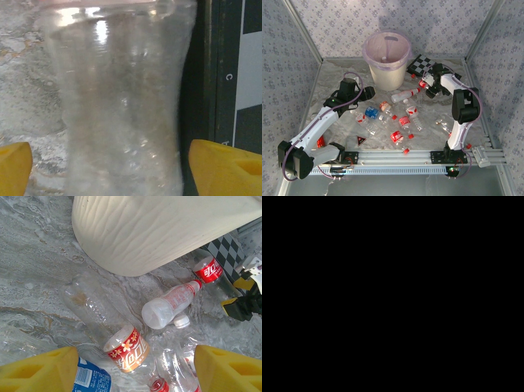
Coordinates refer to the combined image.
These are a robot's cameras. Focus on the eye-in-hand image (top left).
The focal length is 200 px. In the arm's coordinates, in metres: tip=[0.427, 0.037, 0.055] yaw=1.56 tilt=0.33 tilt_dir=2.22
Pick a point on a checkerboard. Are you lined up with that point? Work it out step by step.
Checkerboard: pixel (247, 81)
Spot straight below the gripper: (95, 116)
Gap right in the image ≈ 0.072 m
Gap up in the image ≈ 0.030 m
Image right, in the arm's axes = (cos(yaw), sin(yaw)) = (cos(1.56), sin(1.56)) = (0.011, 1.000)
Image up, in the arm's axes = (-sin(yaw), cos(yaw)) = (-1.000, 0.011)
Move = gap right × image right + gap up × image up = 0.072 × (0.011, 1.000) + 0.030 × (-1.000, 0.011) = (-0.029, 0.072) m
New position = tip + move = (0.427, 0.037) + (-0.029, 0.072) = (0.398, 0.109) m
Distance to move = √((-0.029)² + 0.072²) = 0.078 m
Lined up (within 0.02 m)? 0.078 ≥ 0.02, so no
